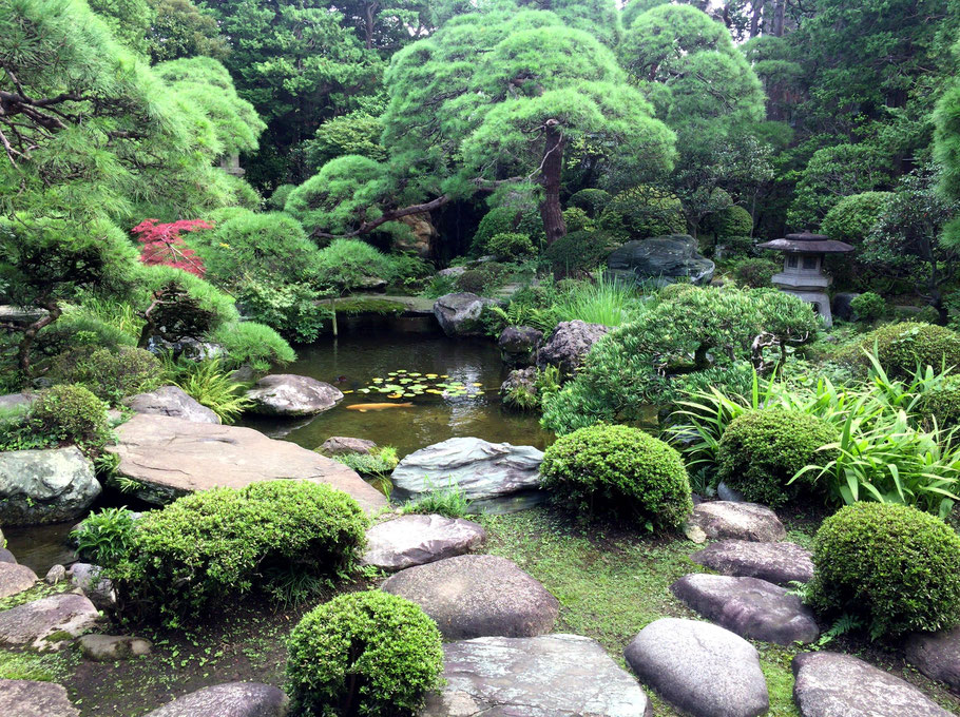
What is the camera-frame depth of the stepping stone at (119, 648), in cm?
254.7
